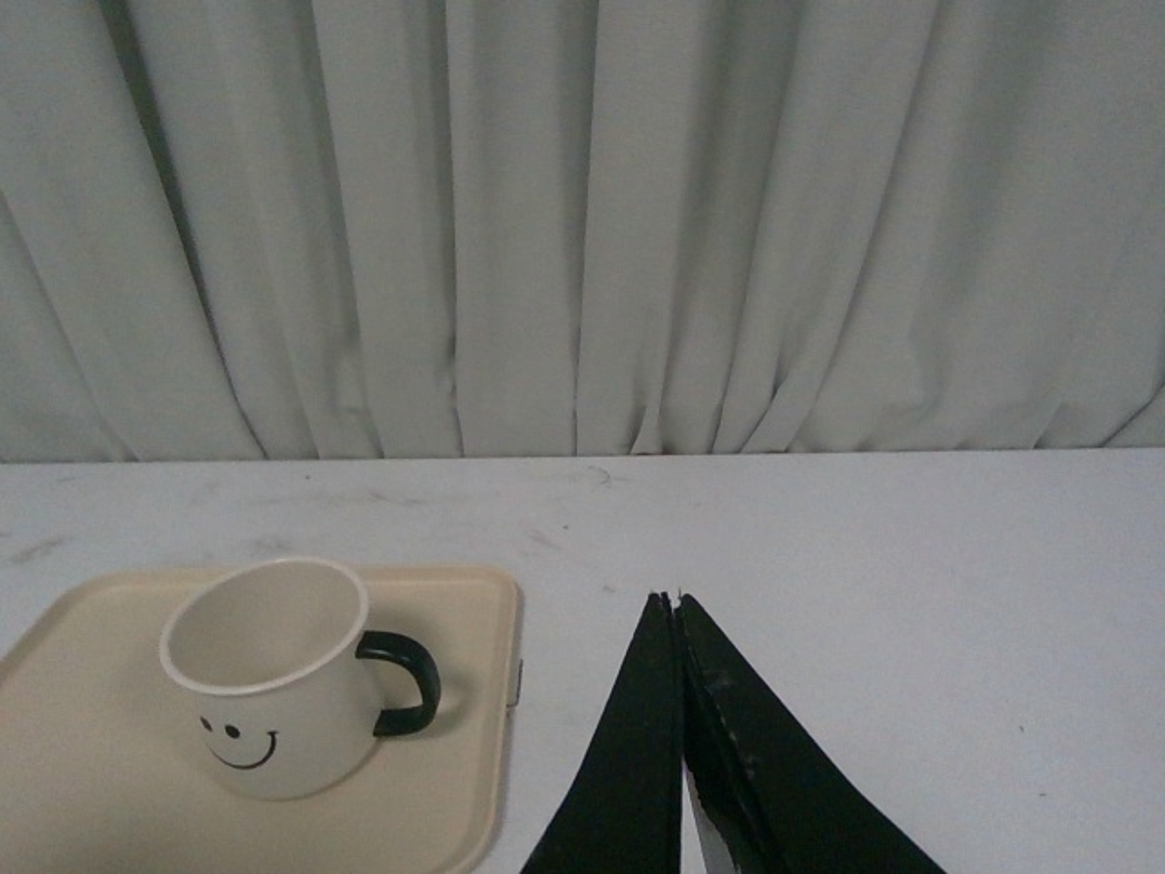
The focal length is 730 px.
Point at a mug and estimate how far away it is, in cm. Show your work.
Position in the image: (268, 647)
Endpoints: (236, 572), (356, 768)
Size in pixels = √((356 - 236)² + (768 - 572)²) = 230 px
Physical size ≈ 11.8 cm
Distance = focal length · physical size / size in pixels = 730 · 11.8 / 230 = 37.5 cm
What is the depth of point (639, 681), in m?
0.079
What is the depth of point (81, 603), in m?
0.487
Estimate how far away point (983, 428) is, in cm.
63.1
